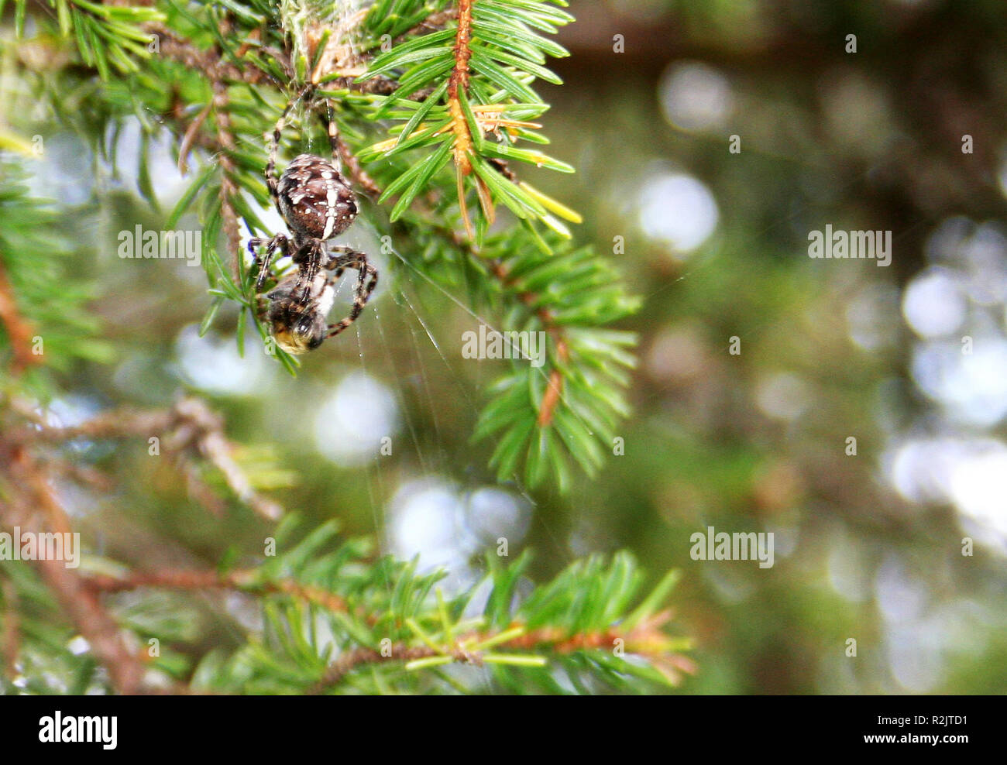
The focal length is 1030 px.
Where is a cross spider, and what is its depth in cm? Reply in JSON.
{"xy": [308, 250], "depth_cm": 11.8}
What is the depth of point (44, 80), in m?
0.150
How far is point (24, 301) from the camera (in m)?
0.169
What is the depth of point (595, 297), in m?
0.152
